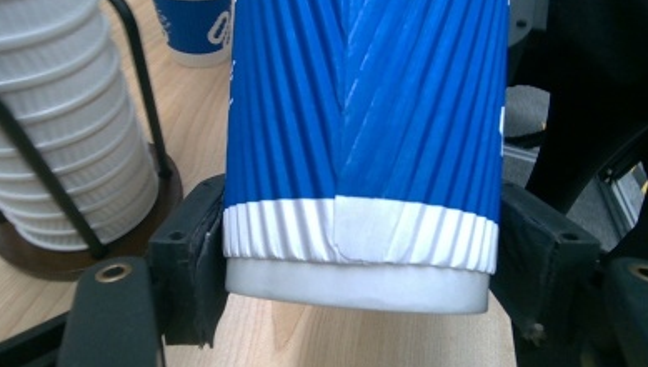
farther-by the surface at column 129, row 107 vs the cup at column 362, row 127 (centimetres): 12
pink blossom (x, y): not in view
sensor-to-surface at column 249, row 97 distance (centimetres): 7
